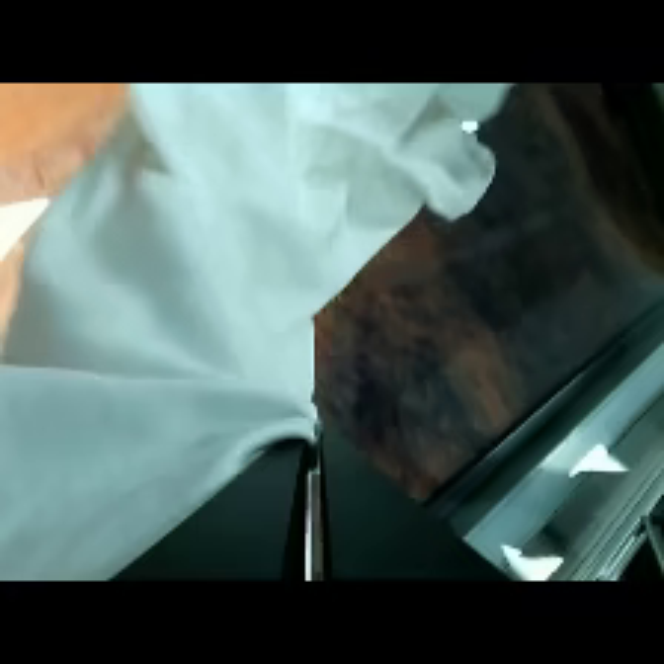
(1) Of the two, the spot at pixel (330, 173) and the spot at pixel (526, 463), which one is farther back?
Solution: The spot at pixel (526, 463).
(2) distance from the spot at pixel (90, 235) to the spot at pixel (330, 173)?
Solution: About 17.5 centimetres.
(3) Of the two, the spot at pixel (543, 342) and the spot at pixel (149, 200), which one is farther back?
Solution: The spot at pixel (543, 342).
(4) The spot at pixel (543, 111) to the spot at pixel (526, 463), how far?
Solution: About 33.5 centimetres.
(5) what is distance of the spot at pixel (90, 235) to the camera
Solution: About 35.1 centimetres.
(6) Which one is less deep in the scene, the spot at pixel (188, 223) or the spot at pixel (543, 111)?
Solution: The spot at pixel (188, 223).
(7) Length of the straight line joining the spot at pixel (543, 342) and the spot at pixel (188, 223)?
Solution: About 36.7 centimetres.
